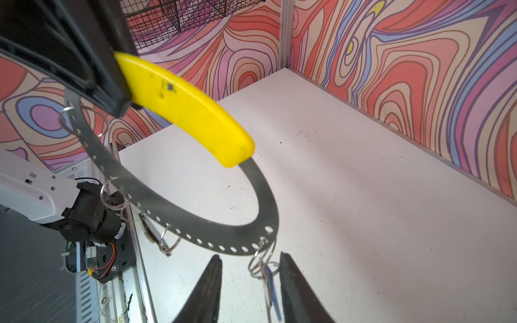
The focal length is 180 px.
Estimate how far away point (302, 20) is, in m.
0.657
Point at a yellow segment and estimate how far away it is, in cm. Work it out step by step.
Location: (162, 92)
Edges: (117, 61), (251, 155)
Span in pixels = √((251 − 117)² + (155 − 61)²) = 164 px
Real span ≈ 6.3 cm
Distance from the camera = focal length × real span / span in pixels = 180 × 6.3 / 164 = 6.9 cm
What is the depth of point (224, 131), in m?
0.067
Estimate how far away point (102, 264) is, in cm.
38.0
